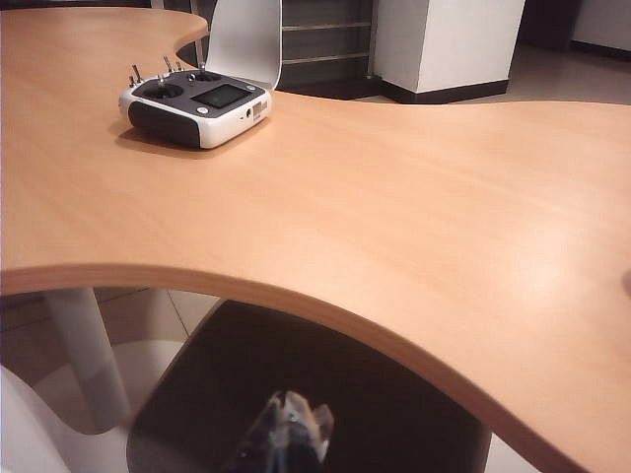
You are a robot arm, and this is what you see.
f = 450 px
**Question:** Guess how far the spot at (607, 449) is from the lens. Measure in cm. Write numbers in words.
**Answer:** twenty-three centimetres

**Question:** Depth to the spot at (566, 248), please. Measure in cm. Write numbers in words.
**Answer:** thirty-nine centimetres

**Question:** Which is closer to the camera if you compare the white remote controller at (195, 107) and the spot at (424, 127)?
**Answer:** the white remote controller at (195, 107)

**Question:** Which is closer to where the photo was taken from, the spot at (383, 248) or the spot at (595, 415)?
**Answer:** the spot at (595, 415)

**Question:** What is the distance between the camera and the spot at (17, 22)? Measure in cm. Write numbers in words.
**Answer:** one hundred thirty-nine centimetres

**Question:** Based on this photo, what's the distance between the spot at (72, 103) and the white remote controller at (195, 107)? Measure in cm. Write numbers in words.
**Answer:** twenty-eight centimetres

